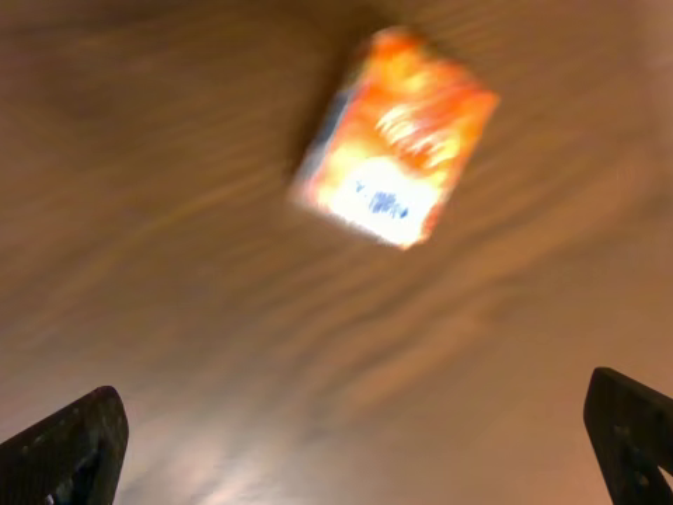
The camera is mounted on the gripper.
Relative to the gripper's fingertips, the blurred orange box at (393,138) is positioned 19 mm right, 37 mm up and 109 mm forward.
